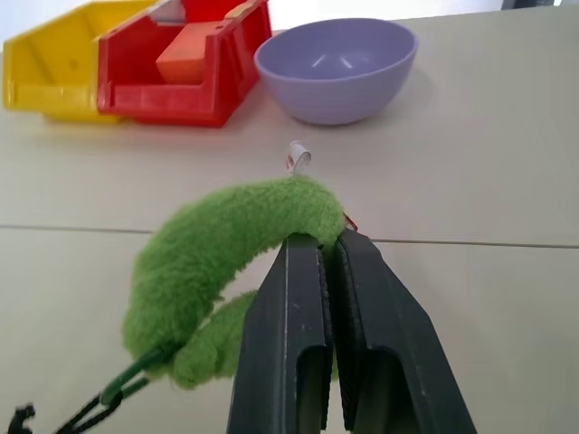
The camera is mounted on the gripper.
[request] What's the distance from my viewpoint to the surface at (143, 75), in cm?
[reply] Estimated at 37.3 cm.
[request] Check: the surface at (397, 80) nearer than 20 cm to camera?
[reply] no
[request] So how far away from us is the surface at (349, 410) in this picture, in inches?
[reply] The depth is 2.6 in.
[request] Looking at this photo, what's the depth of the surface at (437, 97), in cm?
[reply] It's roughly 32.6 cm from the lens.
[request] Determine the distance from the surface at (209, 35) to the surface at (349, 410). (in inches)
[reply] 12.8 in
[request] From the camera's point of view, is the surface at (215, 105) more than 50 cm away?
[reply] no
